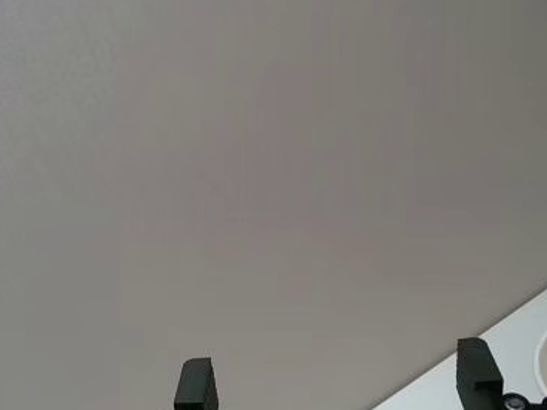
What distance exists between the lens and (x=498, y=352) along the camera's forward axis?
1.321 ft

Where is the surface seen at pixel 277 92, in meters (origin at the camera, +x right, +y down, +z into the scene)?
(0.002, -0.066, 0.343)

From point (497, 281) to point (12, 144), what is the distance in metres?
0.35

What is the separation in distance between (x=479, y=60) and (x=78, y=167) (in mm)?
278

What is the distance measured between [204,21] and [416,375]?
28.8 centimetres

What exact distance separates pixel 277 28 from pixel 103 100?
10.6 cm

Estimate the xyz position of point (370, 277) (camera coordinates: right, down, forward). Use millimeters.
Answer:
(66, 48, 397)

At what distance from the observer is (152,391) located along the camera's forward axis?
344 mm

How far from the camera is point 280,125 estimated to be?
13.69 inches

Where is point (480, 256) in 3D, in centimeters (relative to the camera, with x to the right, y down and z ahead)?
(15.8, 3.9, 43.8)

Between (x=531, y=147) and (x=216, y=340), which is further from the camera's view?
(x=531, y=147)

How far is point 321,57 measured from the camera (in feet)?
1.15

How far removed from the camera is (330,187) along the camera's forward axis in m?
0.37

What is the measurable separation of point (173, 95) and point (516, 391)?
277 millimetres

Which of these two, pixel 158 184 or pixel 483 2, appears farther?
pixel 483 2

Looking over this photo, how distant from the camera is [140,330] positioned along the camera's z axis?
0.34 m

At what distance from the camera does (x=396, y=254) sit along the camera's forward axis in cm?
40.2

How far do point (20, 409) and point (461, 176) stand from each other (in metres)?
0.31

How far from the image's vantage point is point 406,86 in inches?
15.00

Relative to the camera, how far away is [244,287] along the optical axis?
1.171 feet

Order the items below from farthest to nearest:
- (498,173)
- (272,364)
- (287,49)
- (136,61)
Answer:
(498,173) → (272,364) → (287,49) → (136,61)

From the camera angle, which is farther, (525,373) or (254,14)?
(525,373)

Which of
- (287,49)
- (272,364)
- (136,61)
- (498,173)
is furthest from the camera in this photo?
(498,173)
